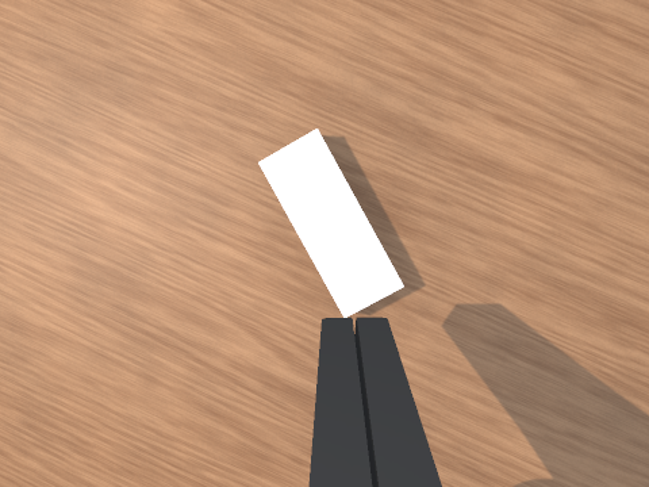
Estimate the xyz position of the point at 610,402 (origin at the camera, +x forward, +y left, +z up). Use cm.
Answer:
(15.1, -10.0, -5.6)

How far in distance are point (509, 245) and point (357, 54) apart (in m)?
0.084

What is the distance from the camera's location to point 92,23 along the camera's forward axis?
0.506ft

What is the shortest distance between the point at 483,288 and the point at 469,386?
1.39 inches

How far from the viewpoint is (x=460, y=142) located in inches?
5.84

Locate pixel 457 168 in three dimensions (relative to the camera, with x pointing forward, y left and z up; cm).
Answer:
(14.9, -4.6, 2.6)

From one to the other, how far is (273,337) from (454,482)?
0.276 feet

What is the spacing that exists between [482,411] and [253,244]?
10.2 cm

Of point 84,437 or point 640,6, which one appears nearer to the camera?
point 640,6

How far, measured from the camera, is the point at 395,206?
15.1cm

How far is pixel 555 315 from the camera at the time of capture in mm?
150

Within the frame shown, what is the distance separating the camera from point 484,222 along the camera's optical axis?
0.150m

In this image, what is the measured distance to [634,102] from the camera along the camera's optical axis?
144 millimetres

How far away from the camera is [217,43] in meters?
0.152

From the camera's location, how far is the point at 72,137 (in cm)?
15.7
